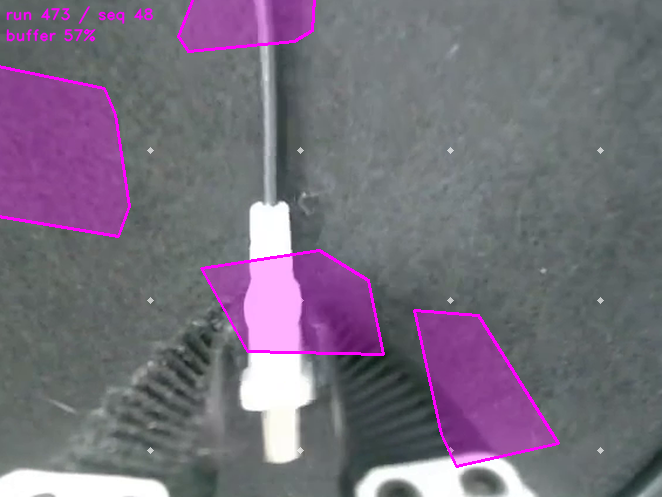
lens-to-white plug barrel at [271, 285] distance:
10.1 cm.
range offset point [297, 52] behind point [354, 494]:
2.0 cm.
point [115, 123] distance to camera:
10.3 cm.
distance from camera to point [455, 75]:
10.2 cm.
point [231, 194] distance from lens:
10.9 cm.
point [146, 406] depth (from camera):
9.2 cm.
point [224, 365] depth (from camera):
10.5 cm.
